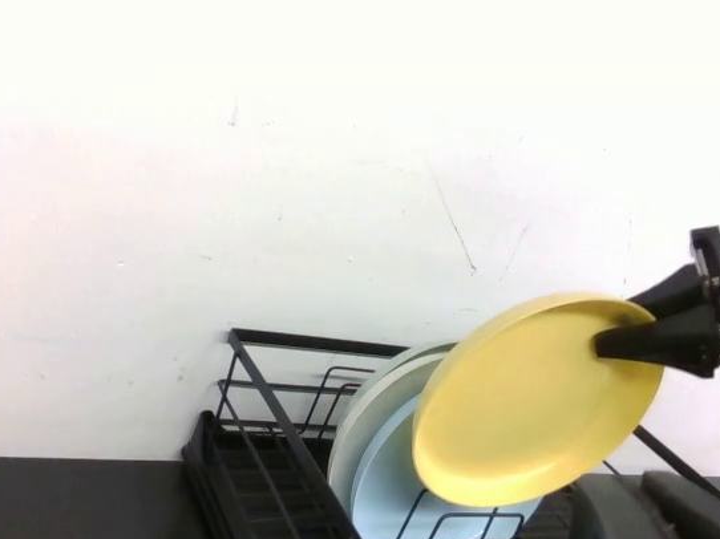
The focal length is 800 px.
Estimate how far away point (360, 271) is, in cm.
71.5
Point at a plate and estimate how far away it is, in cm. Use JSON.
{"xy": [521, 410], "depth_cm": 58.6}
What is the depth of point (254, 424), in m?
0.763
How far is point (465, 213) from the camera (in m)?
0.725
